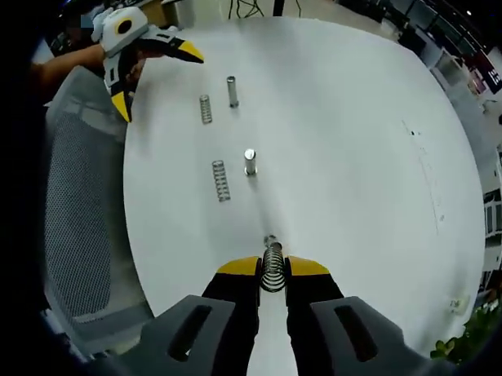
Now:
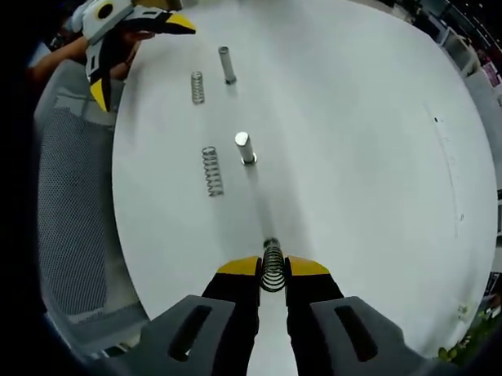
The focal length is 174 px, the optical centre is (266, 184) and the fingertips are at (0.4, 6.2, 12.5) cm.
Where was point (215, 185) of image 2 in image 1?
[223, 192]
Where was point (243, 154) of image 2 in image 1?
[247, 166]
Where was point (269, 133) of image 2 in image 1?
[267, 149]
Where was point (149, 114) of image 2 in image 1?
[160, 129]
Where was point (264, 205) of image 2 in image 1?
[264, 211]
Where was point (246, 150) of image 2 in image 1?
[251, 163]
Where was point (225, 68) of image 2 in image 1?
[231, 95]
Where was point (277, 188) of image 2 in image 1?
[275, 196]
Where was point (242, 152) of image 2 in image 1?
[246, 164]
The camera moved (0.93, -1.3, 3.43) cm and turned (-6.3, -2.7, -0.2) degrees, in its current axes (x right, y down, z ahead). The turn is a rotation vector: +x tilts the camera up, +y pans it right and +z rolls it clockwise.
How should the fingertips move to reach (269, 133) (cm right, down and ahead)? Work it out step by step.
Same point in image 1: (267, 149)
Lens distortion: small
Without the rotation = (267, 149) rotated by (6.3, 2.7, 0.2) degrees = (276, 129)
Disparity in x = 276 − 269 = 7 px, too small to triangulate
Depth by eye ≈ 18.8 cm
Right of the camera ≈ 0.3 cm
Down from the camera ≈ -5.7 cm
From the fingertips = (right, down, depth) − fingertips = (0.3, -5.7, 18.8) − (0.4, 6.2, 12.5) = (-0.1, -11.9, 6.3) cm
Would closing now pinch that exact spot? no
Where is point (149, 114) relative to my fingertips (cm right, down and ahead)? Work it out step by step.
Same point in image 1: (160, 129)
Lens distortion: too large to triangulate
Depth by eye ≈ 19.3 cm
Right of the camera ≈ -16.8 cm
Down from the camera ≈ -10.0 cm
From the fingertips = (right, down, depth) − fingertips = (-16.8, -10.0, 19.3) − (0.4, 6.2, 12.5) = (-17.2, -16.2, 6.8) cm
Would closing now pinch that exact spot? no
